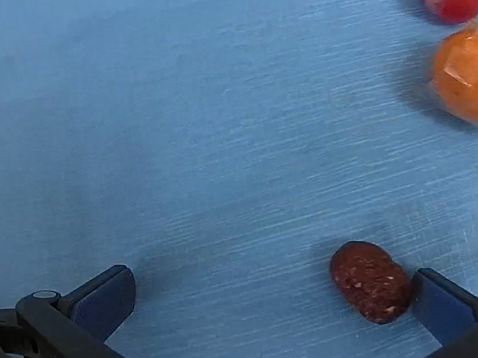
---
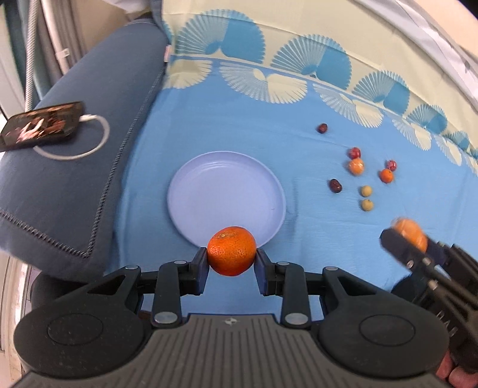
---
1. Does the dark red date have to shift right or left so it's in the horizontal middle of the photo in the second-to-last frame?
left
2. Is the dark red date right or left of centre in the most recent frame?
right
